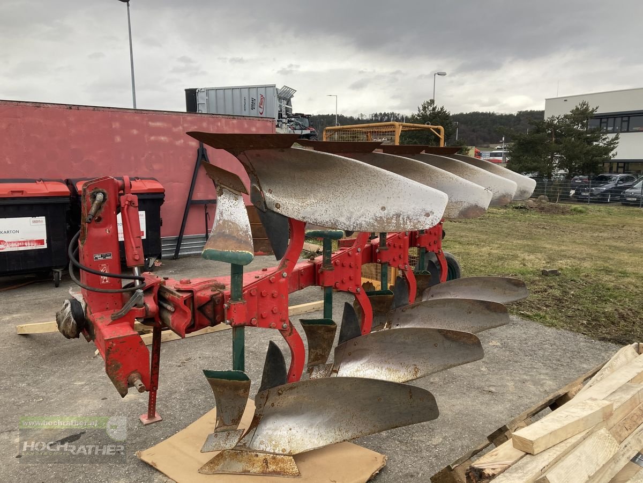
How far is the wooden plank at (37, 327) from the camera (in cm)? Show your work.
Endpoints: (16, 330), (57, 327)
Physical size ≈ 37.8 cm
Size in pixels = sqrt((57 - 16)^2 + (330 - 327)^2) = 41 px
Focal length ≈ 460 px
Distance = focal length * physical size / size in pixels = 460 * 37.8 / 41 = 424.1 cm
